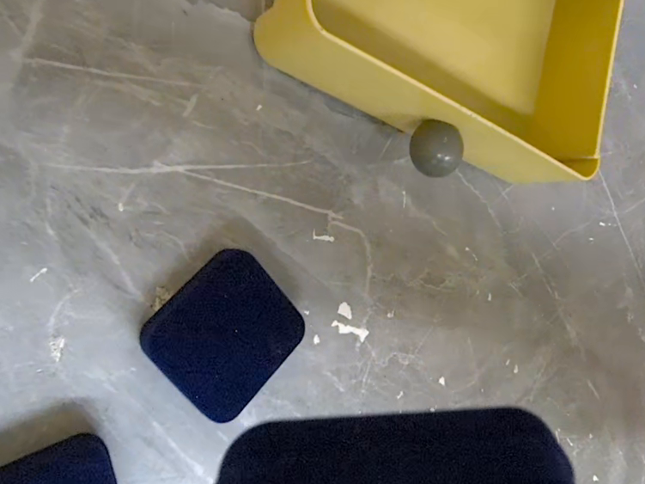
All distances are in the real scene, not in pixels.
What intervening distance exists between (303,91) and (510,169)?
134 mm

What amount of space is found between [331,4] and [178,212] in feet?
0.43

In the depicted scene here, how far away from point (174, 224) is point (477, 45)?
0.21m

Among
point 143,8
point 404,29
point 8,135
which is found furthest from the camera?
point 404,29

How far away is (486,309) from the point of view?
36.6 cm

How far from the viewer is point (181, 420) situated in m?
0.28

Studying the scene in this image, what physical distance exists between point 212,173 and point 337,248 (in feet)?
0.25

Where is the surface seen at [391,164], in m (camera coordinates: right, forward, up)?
(0.041, 0.328, 0.042)

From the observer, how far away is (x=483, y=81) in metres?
0.35

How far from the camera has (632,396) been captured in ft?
1.46

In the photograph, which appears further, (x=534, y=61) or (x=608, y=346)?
(x=608, y=346)

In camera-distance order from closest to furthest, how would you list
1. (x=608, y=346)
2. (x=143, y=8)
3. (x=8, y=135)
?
(x=8, y=135) → (x=143, y=8) → (x=608, y=346)

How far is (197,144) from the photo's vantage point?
10.84 inches

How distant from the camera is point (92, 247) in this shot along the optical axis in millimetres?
255

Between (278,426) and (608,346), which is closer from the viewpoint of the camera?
(278,426)

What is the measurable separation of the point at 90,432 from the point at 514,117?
0.29 meters

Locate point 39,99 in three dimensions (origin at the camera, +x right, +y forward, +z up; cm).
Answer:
(-11.3, 24.5, 5.5)

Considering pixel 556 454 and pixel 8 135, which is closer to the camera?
pixel 556 454

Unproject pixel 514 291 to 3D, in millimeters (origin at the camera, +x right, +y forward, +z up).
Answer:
(130, 378, -31)

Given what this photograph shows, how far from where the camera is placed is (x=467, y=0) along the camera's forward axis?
13.70 inches

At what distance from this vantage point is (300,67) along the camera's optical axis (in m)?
0.28

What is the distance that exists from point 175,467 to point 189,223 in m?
0.10

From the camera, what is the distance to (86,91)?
0.25m
